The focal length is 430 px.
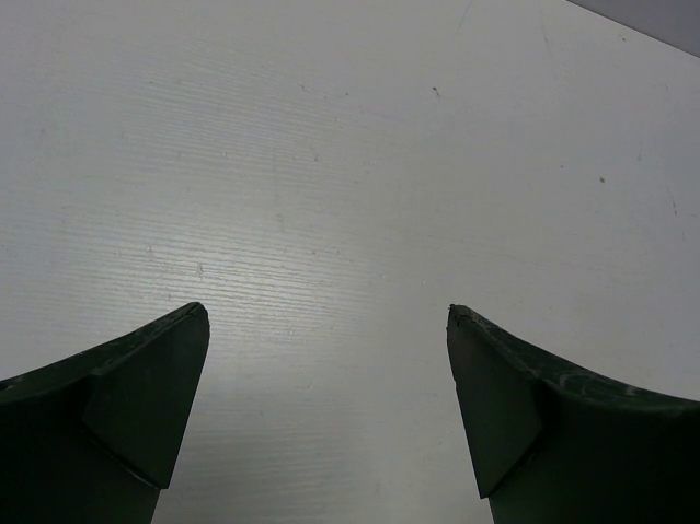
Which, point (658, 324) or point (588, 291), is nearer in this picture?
point (588, 291)

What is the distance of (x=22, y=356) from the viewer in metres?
0.232

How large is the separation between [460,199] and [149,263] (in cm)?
25.0

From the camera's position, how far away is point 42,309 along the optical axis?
0.240 m

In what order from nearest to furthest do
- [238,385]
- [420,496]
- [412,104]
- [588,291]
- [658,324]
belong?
1. [238,385]
2. [420,496]
3. [412,104]
4. [588,291]
5. [658,324]

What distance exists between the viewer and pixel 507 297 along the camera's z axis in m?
0.368

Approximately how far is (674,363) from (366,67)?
1.359 ft

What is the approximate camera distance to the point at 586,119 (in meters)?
0.459

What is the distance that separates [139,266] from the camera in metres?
0.264

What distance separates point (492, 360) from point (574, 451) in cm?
3.7

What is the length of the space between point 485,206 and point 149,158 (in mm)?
272

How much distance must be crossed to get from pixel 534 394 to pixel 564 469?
15 millimetres

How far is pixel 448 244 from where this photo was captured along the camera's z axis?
356 mm

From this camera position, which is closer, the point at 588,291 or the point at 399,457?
the point at 399,457

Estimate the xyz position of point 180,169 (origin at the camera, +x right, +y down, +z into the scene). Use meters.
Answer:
(-0.114, -0.063, 0.287)

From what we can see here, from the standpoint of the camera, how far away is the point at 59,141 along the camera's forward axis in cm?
26.2

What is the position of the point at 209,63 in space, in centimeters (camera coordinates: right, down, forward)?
(-10.2, -14.4, 31.0)

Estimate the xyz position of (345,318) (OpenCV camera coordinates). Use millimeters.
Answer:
(-3, 41, 309)

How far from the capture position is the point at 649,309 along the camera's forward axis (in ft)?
1.423

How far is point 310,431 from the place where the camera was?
28.3 centimetres

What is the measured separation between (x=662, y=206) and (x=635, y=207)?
4.4 centimetres

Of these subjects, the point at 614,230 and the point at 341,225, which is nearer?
the point at 341,225

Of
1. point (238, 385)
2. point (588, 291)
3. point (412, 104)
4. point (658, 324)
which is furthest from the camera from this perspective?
point (658, 324)
